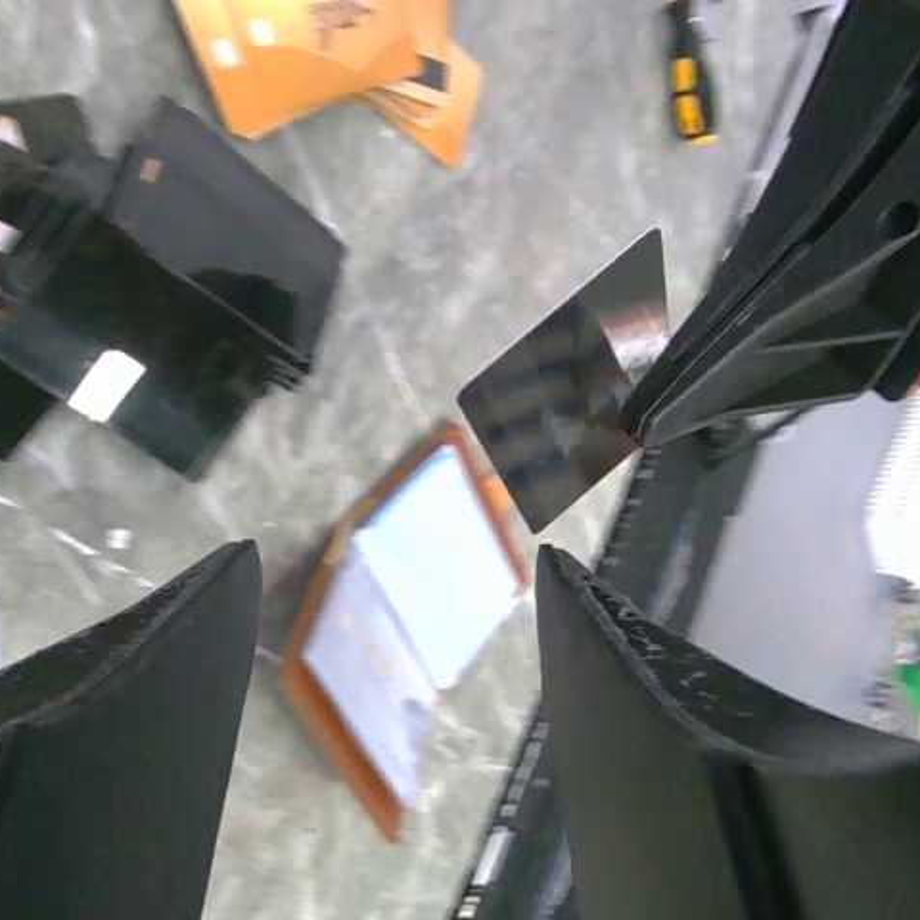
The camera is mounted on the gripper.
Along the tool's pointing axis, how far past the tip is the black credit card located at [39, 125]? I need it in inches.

6.4 inches

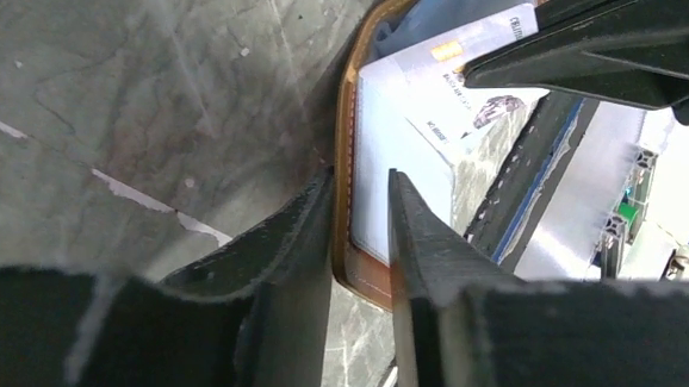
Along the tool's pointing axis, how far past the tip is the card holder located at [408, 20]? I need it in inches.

2.2 inches

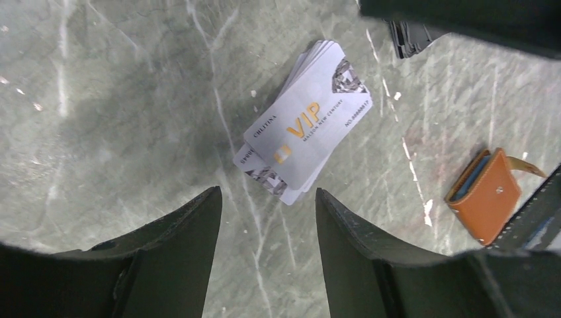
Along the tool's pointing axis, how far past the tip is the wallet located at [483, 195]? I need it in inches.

3.3 inches

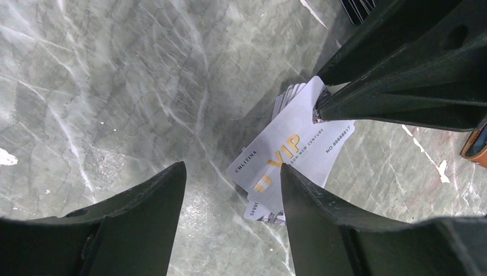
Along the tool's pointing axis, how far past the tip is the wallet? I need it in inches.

2.7 inches

